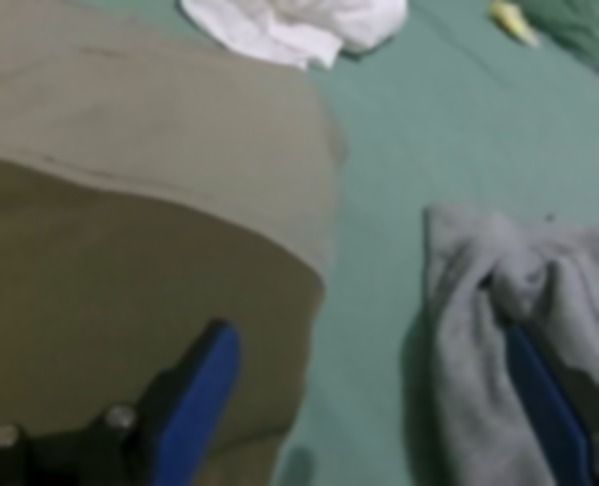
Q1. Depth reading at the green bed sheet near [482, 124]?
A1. 44.3 centimeters

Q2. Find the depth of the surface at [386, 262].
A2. 28.4 centimeters

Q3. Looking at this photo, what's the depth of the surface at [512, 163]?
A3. 41.5 centimeters

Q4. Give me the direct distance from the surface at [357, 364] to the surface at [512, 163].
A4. 30.4 centimeters

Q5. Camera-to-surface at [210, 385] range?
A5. 10.4 centimeters

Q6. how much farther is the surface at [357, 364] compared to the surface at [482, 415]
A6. 3.8 centimeters

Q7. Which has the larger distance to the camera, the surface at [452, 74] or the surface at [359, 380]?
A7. the surface at [452, 74]

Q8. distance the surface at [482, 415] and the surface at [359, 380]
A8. 6.9 centimeters

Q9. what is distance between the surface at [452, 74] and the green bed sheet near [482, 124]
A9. 10.4 centimeters

